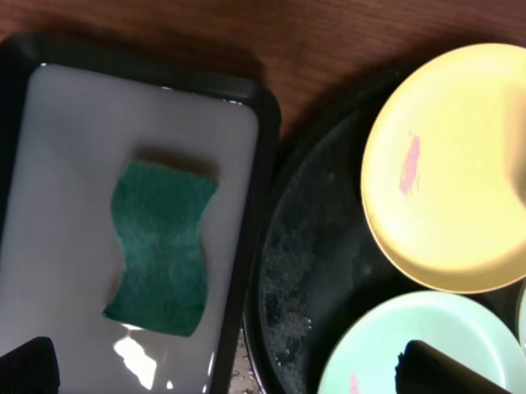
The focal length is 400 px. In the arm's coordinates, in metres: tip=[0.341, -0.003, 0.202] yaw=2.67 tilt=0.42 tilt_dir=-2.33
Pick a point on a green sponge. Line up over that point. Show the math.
Green sponge: pixel (161, 195)
Going straight down, the gripper lands at: (194, 255)
Error right in the image ~ -0.022 m
Error up in the image ~ 0.041 m
Image right, in the arm's axes = (cos(yaw), sin(yaw)) = (cos(2.67), sin(2.67)) = (-0.891, 0.454)
Image up, in the arm's axes = (-sin(yaw), cos(yaw)) = (-0.454, -0.891)
Move = error right * image right + error up * image up = -0.022 * (-0.891, 0.454) + 0.041 * (-0.454, -0.891) = (0.001, -0.047) m
New position = tip + move = (0.341, -0.003) + (0.001, -0.047) = (0.342, -0.050) m
Distance to move = sqrt(0.001**2 + (-0.047)**2) = 0.047 m
Lined up to begin with (within 0.02 m)? 0.047 >= 0.02, so no
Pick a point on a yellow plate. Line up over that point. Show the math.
Yellow plate: pixel (479, 165)
Going straight down, the gripper lands at: (194, 255)
Error right in the image ~ 0.227 m
Error up in the image ~ 0.068 m
Image right, in the arm's axes = (cos(yaw), sin(yaw)) = (cos(2.67), sin(2.67)) = (-0.891, 0.454)
Image up, in the arm's axes = (-sin(yaw), cos(yaw)) = (-0.454, -0.891)
Move = error right * image right + error up * image up = 0.227 * (-0.891, 0.454) + 0.068 * (-0.454, -0.891) = (-0.233, 0.042) m
New position = tip + move = (0.341, -0.003) + (-0.233, 0.042) = (0.108, 0.039) m
Distance to move = sqrt((-0.233)**2 + 0.042**2) = 0.237 m
Lined up to begin with (within 0.02 m)? 0.237 >= 0.02, so no
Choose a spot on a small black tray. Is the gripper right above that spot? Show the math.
Small black tray: pixel (325, 273)
Going straight down, the gripper lands at: (194, 255)
Error right in the image ~ 0.104 m
Error up in the image ~ -0.019 m
Image right, in the arm's axes = (cos(yaw), sin(yaw)) = (cos(2.67), sin(2.67)) = (-0.891, 0.454)
Image up, in the arm's axes = (-sin(yaw), cos(yaw)) = (-0.454, -0.891)
Move = error right * image right + error up * image up = 0.104 * (-0.891, 0.454) + (-0.019) * (-0.454, -0.891) = (-0.084, 0.064) m
New position = tip + move = (0.341, -0.003) + (-0.084, 0.064) = (0.257, 0.061) m
Distance to move = sqrt((-0.084)**2 + 0.064**2) = 0.106 m
Lined up (within 0.02 m)? 0.106 >= 0.02, so no
